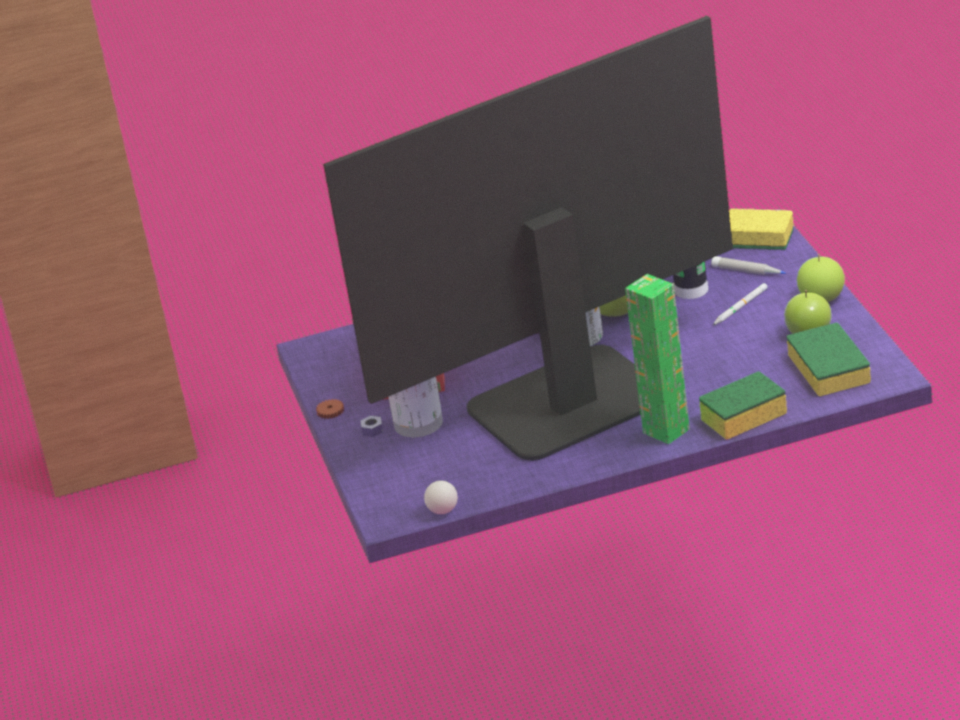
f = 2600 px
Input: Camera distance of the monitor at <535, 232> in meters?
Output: 3.12 m
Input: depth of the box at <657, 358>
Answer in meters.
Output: 3.13 m
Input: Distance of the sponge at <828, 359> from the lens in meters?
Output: 3.25 m
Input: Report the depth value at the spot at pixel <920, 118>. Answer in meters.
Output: 5.46 m
